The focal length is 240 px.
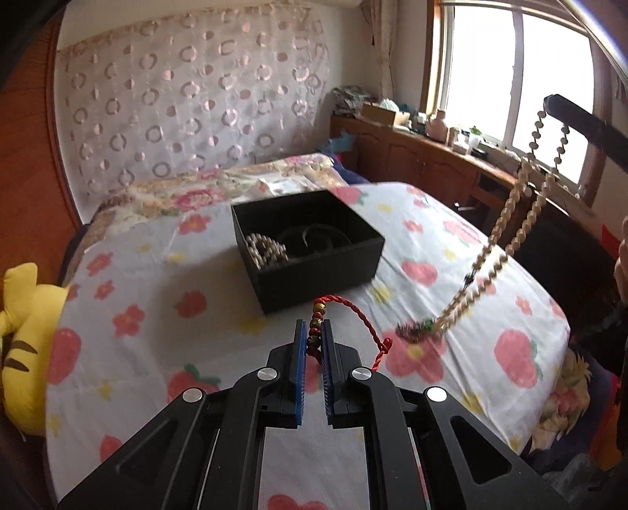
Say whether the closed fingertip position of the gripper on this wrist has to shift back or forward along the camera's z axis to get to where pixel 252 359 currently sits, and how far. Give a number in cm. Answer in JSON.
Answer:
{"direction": "forward", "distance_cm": 5.4}

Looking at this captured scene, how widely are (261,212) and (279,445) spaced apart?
9.67 inches

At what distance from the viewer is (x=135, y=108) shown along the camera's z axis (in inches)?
45.39

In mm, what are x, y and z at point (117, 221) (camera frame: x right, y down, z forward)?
(-832, -191, 764)

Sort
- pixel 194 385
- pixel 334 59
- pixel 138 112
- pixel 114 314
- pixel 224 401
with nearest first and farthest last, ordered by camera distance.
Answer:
pixel 224 401, pixel 194 385, pixel 114 314, pixel 138 112, pixel 334 59

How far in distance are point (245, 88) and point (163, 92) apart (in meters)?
0.670

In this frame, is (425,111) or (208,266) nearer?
(208,266)

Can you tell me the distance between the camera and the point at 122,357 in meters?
0.163

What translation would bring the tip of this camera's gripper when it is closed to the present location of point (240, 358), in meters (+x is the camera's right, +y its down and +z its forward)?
(-0.060, 0.041, 0.054)

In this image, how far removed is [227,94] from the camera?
1473mm

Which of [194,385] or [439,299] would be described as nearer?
[194,385]

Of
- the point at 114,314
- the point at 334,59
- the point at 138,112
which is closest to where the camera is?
the point at 114,314

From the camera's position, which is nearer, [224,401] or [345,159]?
[224,401]

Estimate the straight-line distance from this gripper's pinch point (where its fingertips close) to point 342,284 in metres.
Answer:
0.115

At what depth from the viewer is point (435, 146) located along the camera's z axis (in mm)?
1214

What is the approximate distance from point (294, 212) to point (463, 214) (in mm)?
991

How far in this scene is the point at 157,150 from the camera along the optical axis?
4.849 feet

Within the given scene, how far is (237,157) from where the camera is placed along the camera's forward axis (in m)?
1.873

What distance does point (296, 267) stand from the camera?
19.6 centimetres

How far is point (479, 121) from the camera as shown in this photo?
1.264 metres

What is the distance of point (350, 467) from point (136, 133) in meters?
2.176

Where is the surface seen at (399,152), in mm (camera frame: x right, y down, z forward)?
(604, -804, 1491)

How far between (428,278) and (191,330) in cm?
26.6

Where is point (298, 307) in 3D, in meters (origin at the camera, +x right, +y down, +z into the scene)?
(-0.014, 0.039, 0.230)

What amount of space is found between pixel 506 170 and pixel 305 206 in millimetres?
1590

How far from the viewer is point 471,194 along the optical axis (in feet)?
3.661

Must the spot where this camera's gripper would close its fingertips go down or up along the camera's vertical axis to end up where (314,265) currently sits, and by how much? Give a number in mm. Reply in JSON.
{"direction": "up", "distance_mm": 36}
